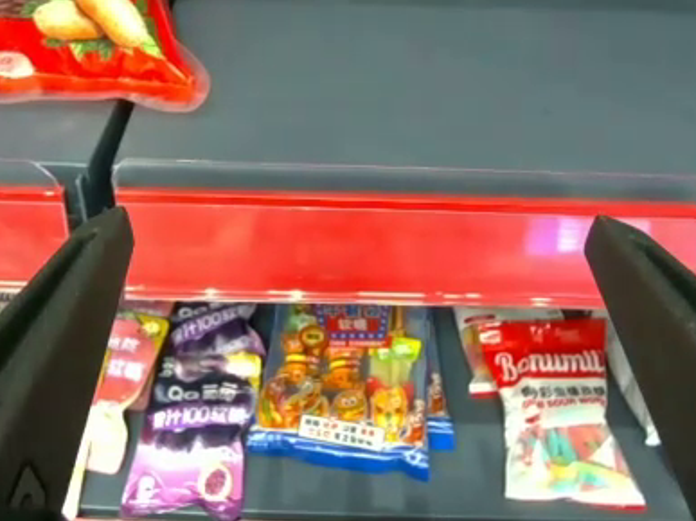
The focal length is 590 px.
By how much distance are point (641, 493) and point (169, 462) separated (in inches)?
15.97

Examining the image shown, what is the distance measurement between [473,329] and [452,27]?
14.66 inches

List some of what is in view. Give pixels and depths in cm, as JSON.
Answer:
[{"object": "row beneath red edge strip", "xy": [466, 248], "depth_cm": 20.5}]

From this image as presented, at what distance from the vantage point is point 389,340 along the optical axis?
1.839 ft

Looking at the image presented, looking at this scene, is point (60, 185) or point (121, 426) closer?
point (60, 185)

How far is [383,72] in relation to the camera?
242mm

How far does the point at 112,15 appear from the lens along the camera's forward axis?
21.2 centimetres

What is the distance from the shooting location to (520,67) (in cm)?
24.8

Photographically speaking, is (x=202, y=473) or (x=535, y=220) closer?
(x=535, y=220)

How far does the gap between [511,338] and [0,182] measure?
476 millimetres

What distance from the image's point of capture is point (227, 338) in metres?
0.57

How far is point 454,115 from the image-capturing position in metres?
0.22

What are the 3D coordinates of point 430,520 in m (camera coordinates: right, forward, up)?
(0.068, 0.497, -0.215)

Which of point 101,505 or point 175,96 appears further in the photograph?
point 101,505

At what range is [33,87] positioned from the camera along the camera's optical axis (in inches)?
8.64

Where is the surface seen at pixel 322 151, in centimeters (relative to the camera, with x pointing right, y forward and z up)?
(-0.9, 20.7, 3.8)

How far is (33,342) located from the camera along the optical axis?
0.285 ft

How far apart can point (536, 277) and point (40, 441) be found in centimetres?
17.0
